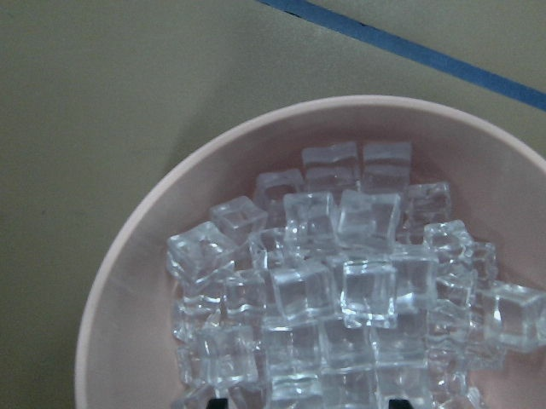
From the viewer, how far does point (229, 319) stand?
0.186m

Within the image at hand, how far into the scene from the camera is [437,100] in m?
0.236

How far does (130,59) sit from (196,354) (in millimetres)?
165

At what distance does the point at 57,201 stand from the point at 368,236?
0.175 m

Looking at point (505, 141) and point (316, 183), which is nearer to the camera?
point (505, 141)

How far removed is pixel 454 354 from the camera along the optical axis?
0.616ft

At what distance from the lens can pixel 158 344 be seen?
18.6cm

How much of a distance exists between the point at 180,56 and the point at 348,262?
5.91 inches

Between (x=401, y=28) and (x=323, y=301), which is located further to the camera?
(x=401, y=28)

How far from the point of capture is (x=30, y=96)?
22.3 centimetres

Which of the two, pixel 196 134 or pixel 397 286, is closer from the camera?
pixel 397 286

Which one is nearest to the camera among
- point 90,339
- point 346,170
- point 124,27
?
point 90,339

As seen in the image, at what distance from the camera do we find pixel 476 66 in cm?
23.6

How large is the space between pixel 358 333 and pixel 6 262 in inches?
7.86

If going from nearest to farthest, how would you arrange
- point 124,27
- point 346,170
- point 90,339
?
point 90,339, point 346,170, point 124,27

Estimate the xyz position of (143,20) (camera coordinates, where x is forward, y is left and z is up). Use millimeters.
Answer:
(225, 74, 105)

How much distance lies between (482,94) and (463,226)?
0.333ft

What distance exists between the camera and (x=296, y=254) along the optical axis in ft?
0.566

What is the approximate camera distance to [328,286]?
175 millimetres

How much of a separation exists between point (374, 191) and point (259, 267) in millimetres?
62

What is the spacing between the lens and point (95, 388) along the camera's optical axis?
0.139m

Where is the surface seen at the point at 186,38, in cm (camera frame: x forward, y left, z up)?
(22.7, 5.0, 9.5)

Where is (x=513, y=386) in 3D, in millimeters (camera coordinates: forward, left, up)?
(187, -114, -87)
